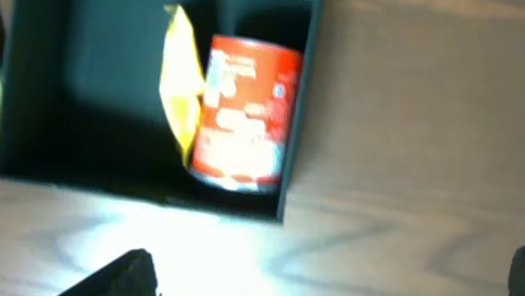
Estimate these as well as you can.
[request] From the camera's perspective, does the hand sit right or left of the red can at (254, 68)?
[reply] right
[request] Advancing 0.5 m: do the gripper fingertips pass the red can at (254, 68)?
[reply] yep
